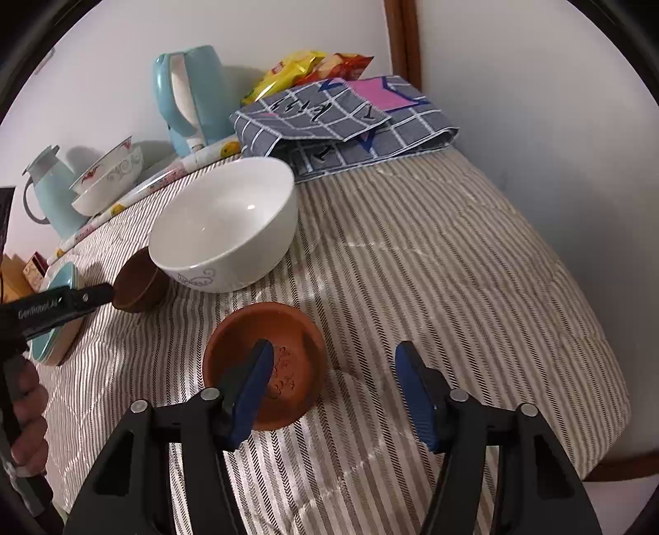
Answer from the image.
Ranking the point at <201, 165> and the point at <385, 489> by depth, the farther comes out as the point at <201, 165>.
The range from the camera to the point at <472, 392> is 12.6 centimetres.
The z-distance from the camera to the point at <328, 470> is 11.4 centimetres.
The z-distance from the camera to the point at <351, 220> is 21.9 centimetres.
